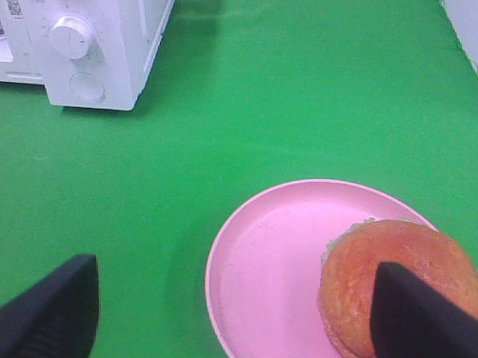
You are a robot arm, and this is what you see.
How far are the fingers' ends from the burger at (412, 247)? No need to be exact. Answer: 213 millimetres
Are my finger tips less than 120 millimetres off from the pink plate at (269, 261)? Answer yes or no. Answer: no
